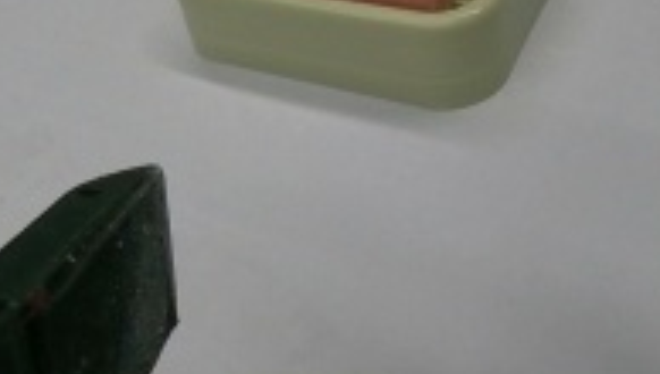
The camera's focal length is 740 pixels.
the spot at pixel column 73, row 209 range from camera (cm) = 8.7
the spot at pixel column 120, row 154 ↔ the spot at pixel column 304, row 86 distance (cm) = 6.6
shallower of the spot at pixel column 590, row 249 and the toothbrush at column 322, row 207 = No toothbrush in view
